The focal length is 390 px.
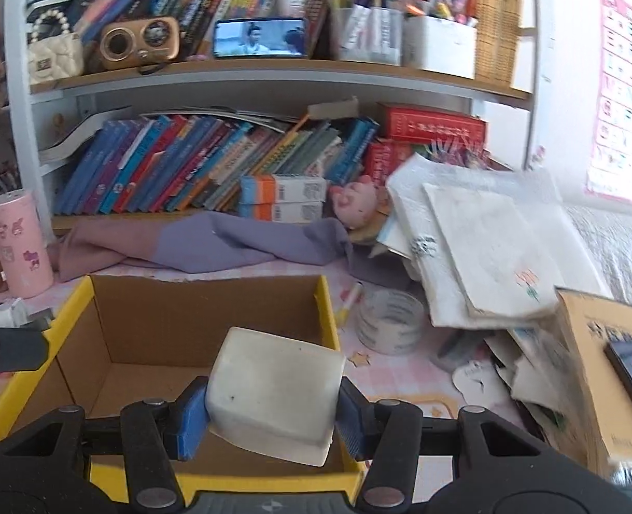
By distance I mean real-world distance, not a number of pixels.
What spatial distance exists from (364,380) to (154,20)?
0.63 meters

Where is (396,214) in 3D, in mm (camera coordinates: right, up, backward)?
(116, 62, -548)

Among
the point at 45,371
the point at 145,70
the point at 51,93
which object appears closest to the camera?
the point at 45,371

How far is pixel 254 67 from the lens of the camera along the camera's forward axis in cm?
57.7

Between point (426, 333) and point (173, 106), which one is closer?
point (426, 333)

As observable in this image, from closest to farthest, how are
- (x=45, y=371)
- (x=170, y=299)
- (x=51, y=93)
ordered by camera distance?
(x=45, y=371) < (x=170, y=299) < (x=51, y=93)

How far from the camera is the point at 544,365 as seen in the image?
375 mm

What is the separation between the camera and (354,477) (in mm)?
181

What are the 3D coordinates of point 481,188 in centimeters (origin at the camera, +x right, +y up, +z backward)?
(28.0, 11.8, -60.3)

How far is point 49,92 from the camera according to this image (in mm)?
584

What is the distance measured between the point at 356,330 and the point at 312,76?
47.7 cm

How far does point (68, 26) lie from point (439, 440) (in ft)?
2.61

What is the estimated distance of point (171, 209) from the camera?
73.2 centimetres

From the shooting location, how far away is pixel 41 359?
0.13m

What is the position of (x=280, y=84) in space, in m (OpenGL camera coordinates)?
(-0.067, 0.372, -0.774)

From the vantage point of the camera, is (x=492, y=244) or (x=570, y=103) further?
(x=570, y=103)

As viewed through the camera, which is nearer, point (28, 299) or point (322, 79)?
point (28, 299)

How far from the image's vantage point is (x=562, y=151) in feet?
3.06

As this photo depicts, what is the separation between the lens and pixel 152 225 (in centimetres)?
60.6

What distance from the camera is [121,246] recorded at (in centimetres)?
58.8

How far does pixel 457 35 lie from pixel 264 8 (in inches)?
13.07

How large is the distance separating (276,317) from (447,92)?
0.59 metres

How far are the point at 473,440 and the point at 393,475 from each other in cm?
2.3
